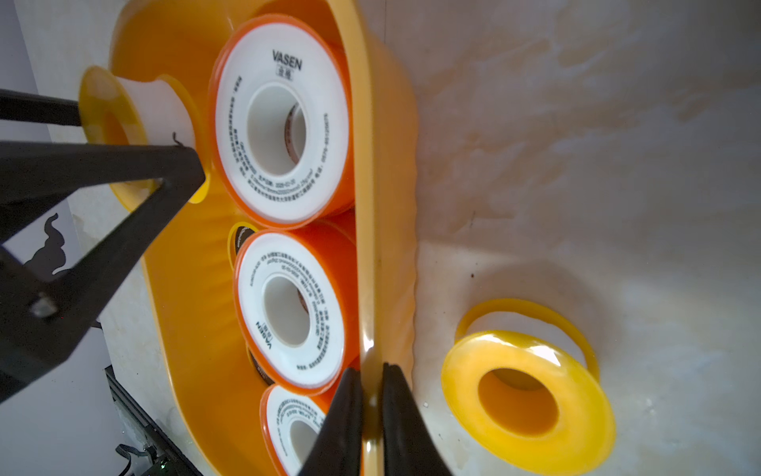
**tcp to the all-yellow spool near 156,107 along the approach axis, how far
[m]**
About 0.066 m

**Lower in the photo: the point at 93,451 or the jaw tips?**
The point at 93,451

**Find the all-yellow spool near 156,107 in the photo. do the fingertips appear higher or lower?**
Lower

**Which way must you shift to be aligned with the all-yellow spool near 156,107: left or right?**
Left

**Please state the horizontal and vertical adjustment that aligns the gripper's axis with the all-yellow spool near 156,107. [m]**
Left 0.098 m, then up 0.080 m

